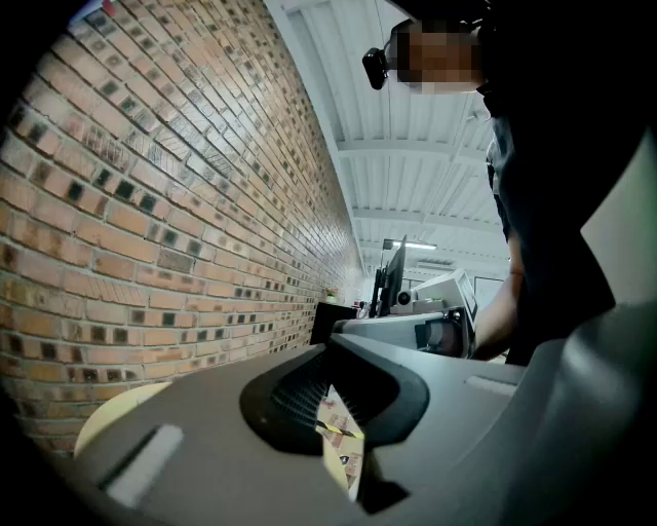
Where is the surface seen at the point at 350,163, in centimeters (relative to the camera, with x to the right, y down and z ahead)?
(31.5, -139.7, 201.8)

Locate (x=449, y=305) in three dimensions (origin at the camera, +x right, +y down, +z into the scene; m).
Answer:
(0.135, 0.051, 0.145)

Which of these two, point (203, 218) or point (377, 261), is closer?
point (203, 218)

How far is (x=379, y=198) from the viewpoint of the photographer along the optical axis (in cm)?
267.0

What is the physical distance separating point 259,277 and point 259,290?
68 millimetres

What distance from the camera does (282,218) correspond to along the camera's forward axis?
881 millimetres

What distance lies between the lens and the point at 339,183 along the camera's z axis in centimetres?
182.9

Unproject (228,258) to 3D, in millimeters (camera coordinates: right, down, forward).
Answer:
(-402, -8, 559)

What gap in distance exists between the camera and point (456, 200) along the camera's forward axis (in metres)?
2.152

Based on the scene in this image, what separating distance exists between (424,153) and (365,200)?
1.447m

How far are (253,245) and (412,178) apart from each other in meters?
2.404

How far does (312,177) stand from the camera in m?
1.156

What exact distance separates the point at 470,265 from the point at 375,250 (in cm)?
313.4

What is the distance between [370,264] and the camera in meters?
4.715

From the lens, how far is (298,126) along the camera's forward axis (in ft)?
2.750

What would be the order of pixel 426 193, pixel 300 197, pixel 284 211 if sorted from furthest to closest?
1. pixel 426 193
2. pixel 300 197
3. pixel 284 211

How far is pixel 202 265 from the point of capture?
0.454 m

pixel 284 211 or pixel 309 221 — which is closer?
pixel 284 211

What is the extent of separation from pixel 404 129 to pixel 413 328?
7.000 ft

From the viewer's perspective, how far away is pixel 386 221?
304.3cm

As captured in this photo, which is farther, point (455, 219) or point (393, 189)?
point (455, 219)

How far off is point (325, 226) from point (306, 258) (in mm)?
494

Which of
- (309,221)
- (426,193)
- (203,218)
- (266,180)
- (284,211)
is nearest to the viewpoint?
(203,218)
